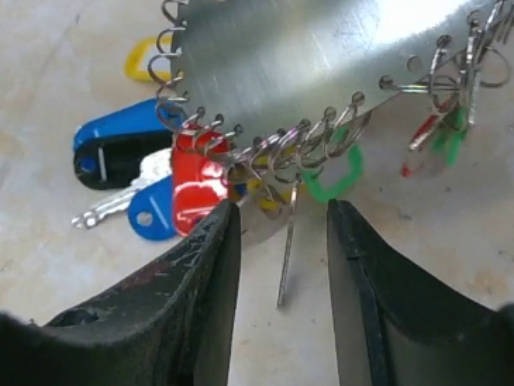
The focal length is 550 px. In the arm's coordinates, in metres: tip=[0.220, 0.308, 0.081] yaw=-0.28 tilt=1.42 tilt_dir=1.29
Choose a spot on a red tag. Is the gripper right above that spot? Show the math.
Red tag: pixel (199, 179)
Going straight down, the gripper lands at: (284, 288)
Offset right in the picture ≈ -0.031 m
Offset up in the picture ≈ 0.029 m
Picture right, in the arm's axes = (cos(yaw), sin(yaw)) = (cos(-0.28), sin(-0.28)) = (0.961, -0.276)
Picture up, in the arm's axes = (-sin(yaw), cos(yaw)) = (0.276, 0.961)
Move = offset right · picture right + offset up · picture up = -0.031 · (0.961, -0.276) + 0.029 · (0.276, 0.961) = (-0.022, 0.036) m
Target = tip + move = (0.220, 0.308) + (-0.022, 0.036) = (0.198, 0.344) m
Length of the move = √((-0.022)² + 0.036²) = 0.042 m
Lined up (within 0.02 m)? 0.042 ≥ 0.02, so no
